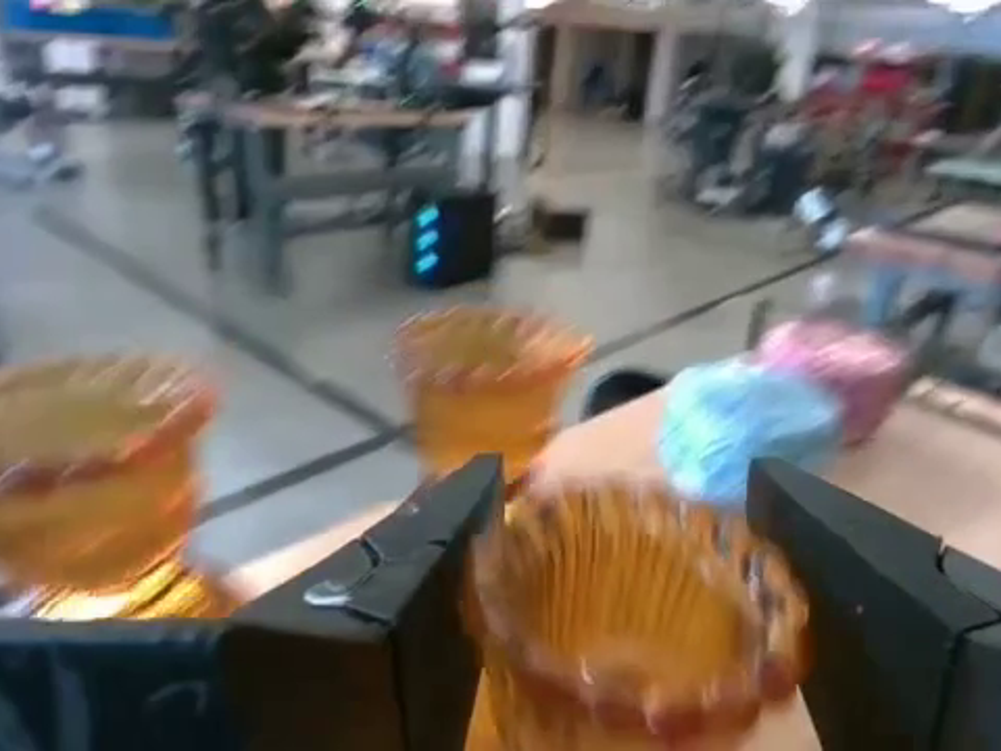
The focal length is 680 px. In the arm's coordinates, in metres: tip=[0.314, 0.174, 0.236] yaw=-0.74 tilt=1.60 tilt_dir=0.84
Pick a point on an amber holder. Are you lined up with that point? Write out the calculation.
Amber holder: at (637, 608)
Spot straight below the gripper: below the image
Error right in the image ~ 0.001 m
Error up in the image ~ -0.018 m (as if seen from straight overhead; perspective puts the point's pixel above the landing spot)
Image right, in the arm's axes = (cos(yaw), sin(yaw)) = (cos(-0.74), sin(-0.74)) = (0.738, -0.674)
Image up, in the arm's axes = (-sin(yaw), cos(yaw)) = (0.674, 0.738)
Move = error right * image right + error up * image up = 0.001 * (0.738, -0.674) + (-0.018) * (0.674, 0.738) = (-0.011, -0.014) m
Target = tip + move = (0.314, 0.174) + (-0.011, -0.014) = (0.303, 0.160) m
Distance to move = sqrt((-0.011)**2 + (-0.014)**2) = 0.018 m
Lined up (within 0.02 m)? 0.018 < 0.02, so yes
